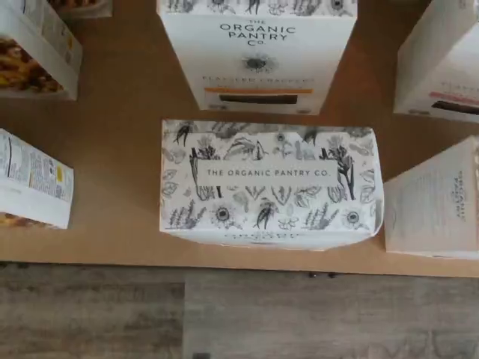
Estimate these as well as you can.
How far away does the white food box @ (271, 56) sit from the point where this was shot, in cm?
Around 32.3 centimetres.
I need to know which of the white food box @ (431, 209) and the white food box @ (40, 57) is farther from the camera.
The white food box @ (40, 57).
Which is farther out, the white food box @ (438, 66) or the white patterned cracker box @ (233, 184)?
The white food box.
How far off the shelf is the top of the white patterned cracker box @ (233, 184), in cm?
Around 19.3 centimetres.
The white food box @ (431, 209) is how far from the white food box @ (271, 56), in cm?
Around 15.5 centimetres.
